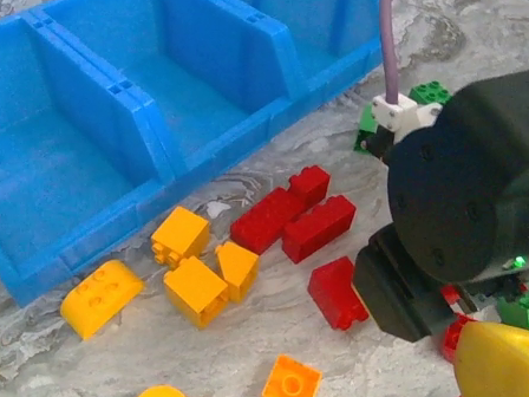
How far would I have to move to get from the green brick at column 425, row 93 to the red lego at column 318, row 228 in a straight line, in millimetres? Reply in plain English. Between the green brick at column 425, row 93 and the red lego at column 318, row 228, the distance is 234 mm.
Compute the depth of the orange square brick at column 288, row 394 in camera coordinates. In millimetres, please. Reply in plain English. From where the picture was taken, the orange square brick at column 288, row 394 is about 304 mm away.
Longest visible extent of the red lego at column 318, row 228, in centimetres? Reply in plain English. The length of the red lego at column 318, row 228 is about 6.9 cm.
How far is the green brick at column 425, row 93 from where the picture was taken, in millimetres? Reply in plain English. Relative to the camera, the green brick at column 425, row 93 sits at a depth of 504 mm.
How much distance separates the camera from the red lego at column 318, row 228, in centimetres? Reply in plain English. The distance from the camera to the red lego at column 318, row 228 is 37.8 cm.
